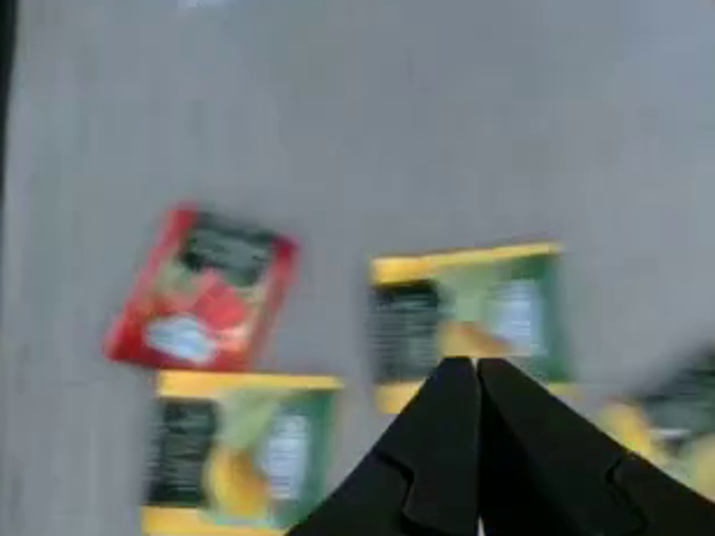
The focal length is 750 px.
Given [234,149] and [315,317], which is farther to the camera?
[234,149]

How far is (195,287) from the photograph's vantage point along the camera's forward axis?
0.33 meters

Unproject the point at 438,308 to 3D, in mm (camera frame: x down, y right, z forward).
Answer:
(16, 33, 302)

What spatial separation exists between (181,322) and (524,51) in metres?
0.20

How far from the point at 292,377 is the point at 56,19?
10.10 inches

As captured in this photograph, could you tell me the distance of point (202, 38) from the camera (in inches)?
15.32

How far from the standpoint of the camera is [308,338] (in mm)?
312

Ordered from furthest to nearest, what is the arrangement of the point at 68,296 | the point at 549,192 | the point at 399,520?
the point at 68,296, the point at 549,192, the point at 399,520

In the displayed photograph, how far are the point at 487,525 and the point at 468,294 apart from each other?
0.21m

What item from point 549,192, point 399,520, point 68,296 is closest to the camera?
point 399,520

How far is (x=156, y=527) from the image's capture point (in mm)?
297

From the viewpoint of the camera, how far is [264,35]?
379 mm

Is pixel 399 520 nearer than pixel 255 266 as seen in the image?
Yes

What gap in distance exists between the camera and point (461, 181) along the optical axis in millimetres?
322

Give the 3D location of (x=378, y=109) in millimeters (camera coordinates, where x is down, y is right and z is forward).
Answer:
(-74, 10, 346)

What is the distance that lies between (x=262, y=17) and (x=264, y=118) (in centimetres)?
6.3

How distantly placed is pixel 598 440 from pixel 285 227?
26.7 centimetres

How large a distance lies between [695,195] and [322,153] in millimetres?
162

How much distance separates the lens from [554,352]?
0.28 m

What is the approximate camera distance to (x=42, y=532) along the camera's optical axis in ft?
1.01

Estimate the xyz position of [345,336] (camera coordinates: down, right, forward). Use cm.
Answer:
(2.8, -0.4, 30.8)

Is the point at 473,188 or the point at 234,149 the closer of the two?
the point at 473,188

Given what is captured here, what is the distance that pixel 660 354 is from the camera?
0.27 m
